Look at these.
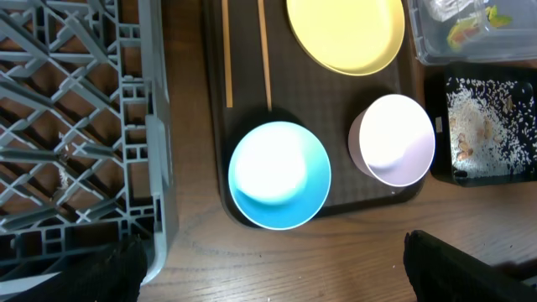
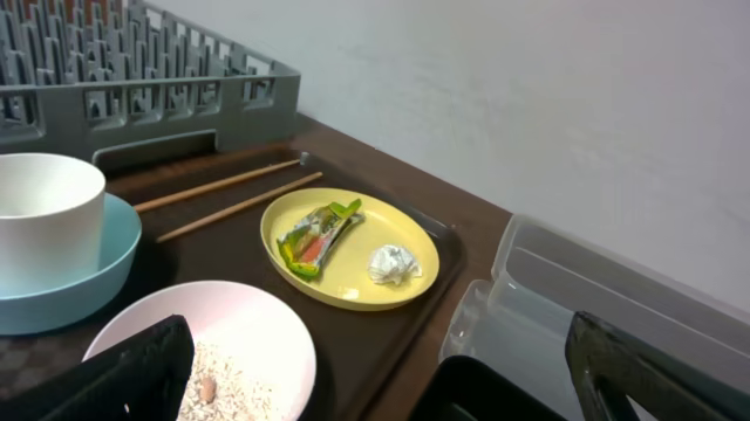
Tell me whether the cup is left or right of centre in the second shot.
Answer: left
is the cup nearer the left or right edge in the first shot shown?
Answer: right
